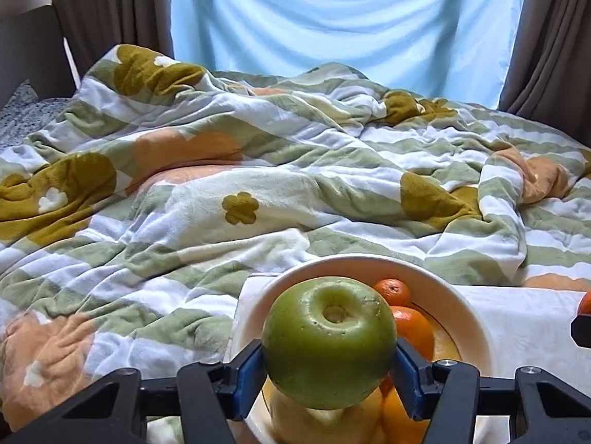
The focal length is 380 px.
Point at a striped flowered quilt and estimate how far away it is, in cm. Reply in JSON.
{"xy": [108, 243], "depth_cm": 61.5}
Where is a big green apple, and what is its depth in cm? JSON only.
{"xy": [330, 335], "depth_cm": 11.6}
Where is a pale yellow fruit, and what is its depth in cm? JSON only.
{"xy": [304, 430], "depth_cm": 20.0}
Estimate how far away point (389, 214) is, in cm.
68.3
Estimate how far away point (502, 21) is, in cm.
111.2
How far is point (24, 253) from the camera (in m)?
0.539
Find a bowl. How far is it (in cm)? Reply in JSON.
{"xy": [461, 338], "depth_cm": 29.0}
